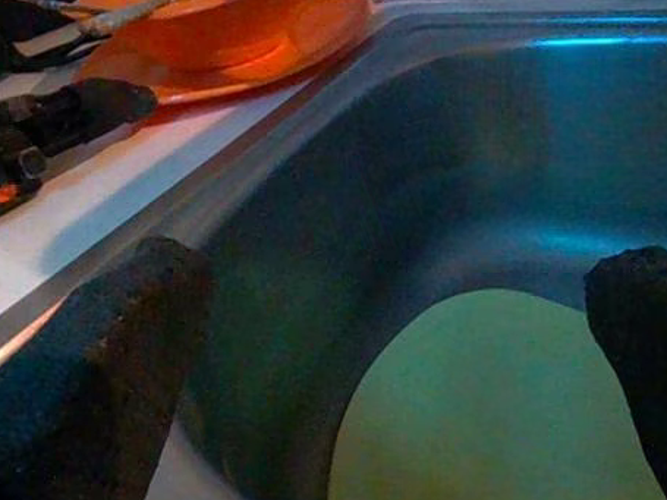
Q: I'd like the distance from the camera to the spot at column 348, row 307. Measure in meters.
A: roughly 0.357 m
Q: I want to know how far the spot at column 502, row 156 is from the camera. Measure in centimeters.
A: roughly 39.6 cm
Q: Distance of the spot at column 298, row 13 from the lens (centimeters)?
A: roughly 43.3 cm
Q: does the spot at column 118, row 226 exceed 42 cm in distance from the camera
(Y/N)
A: N
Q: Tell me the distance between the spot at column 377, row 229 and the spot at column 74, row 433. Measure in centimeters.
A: roughly 31.6 cm
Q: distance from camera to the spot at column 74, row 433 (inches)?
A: roughly 2.5 in
